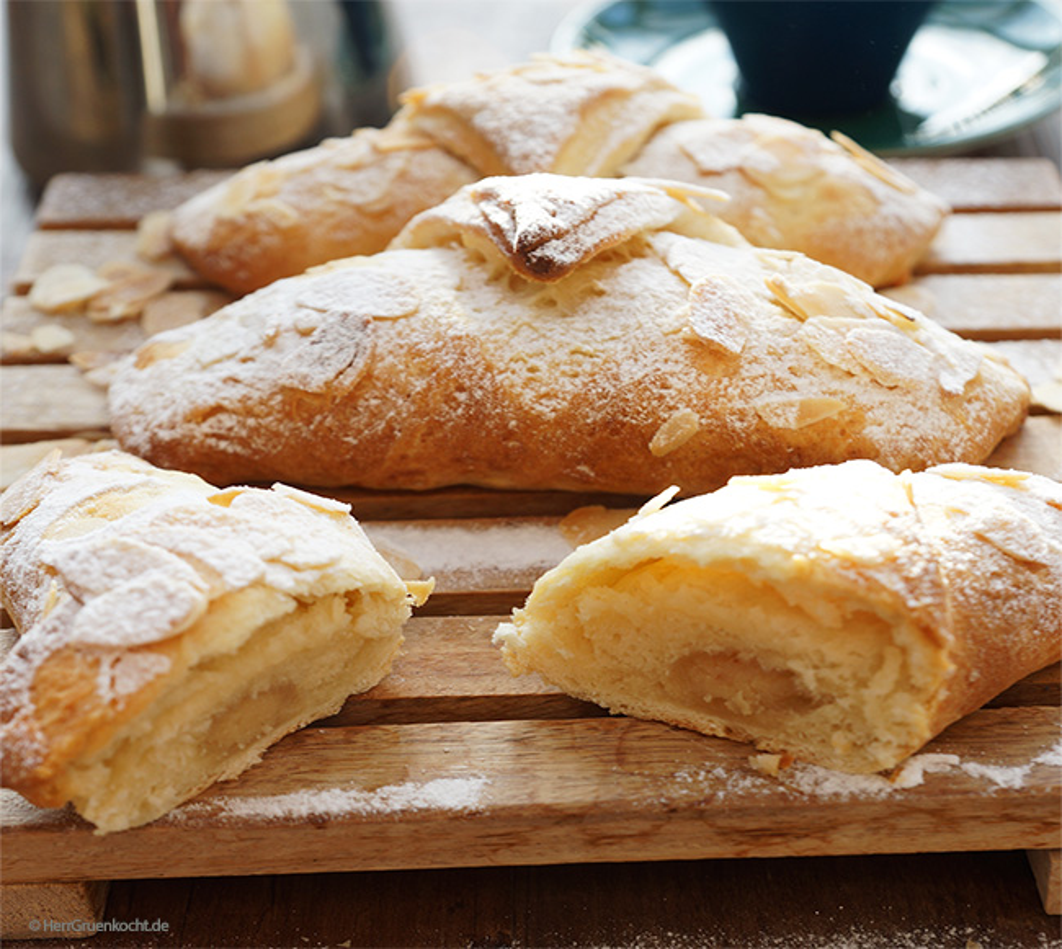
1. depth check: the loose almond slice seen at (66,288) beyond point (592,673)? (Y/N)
Y
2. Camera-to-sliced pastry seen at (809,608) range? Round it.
Close to 26 centimeters.
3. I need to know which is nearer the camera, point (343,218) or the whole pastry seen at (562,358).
The whole pastry seen at (562,358), it seems.
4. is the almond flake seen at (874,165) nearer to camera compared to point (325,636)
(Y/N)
N
